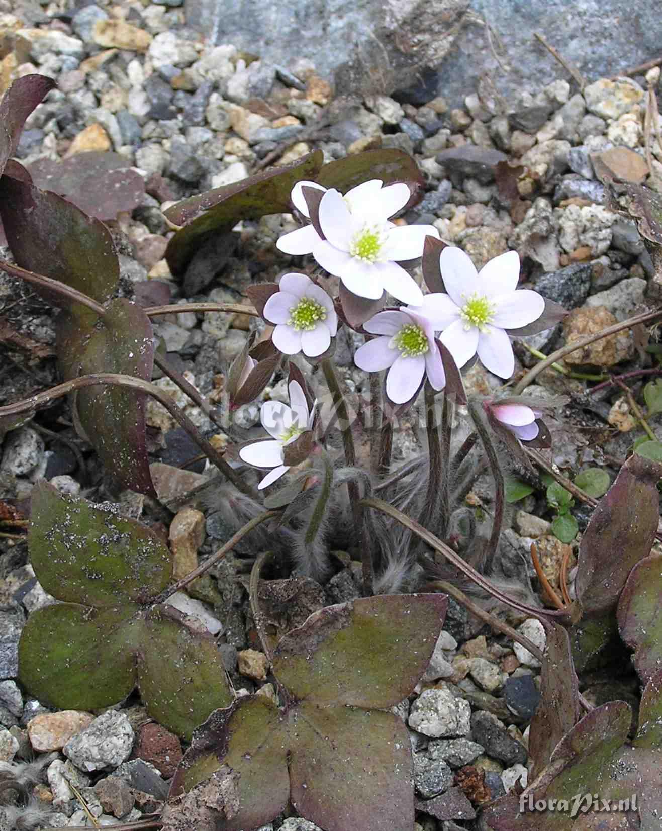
Prompt: Width across the gray stone at <101, 743>, please.
Response: 13 mm

Prompt: Compute the real length of the white flower at <362, 239>.
(A) 13 mm (B) 28 mm (C) 6 mm
Response: B

Prompt: How far is the white flower at <362, 239> from me, looking through this camera?
(A) 235 mm (B) 128 mm
Response: A

Prompt: How wide is the reddish brown stone at <159, 749>, so I know how far to open the claw?
Response: 8 mm

Prompt: Edge to edge, how wide is the hairy stem at <459, 562>?
Response: 2 mm

Prompt: The gray stone at <101, 743> is how far from the green leaf at <110, 619>?
Response: 24 mm

Prompt: Range to the hairy stem at <459, 562>?
(A) 259 mm (B) 387 mm
Response: A

Prompt: Measure the green leaf at <110, 619> for me, longest side.
(A) 57 mm (B) 96 mm (C) 163 mm
Response: A

